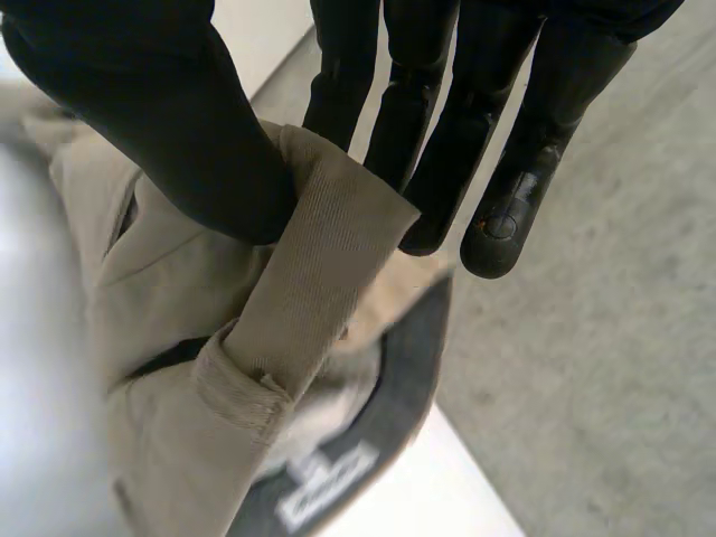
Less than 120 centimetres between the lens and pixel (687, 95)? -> yes
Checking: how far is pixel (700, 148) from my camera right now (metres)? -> approx. 0.590 metres
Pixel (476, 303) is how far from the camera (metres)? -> approx. 0.716 metres
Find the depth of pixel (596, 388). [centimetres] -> approx. 62.2 centimetres
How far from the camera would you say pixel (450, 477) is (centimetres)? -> approx. 61.0 centimetres
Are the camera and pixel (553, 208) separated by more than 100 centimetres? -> no
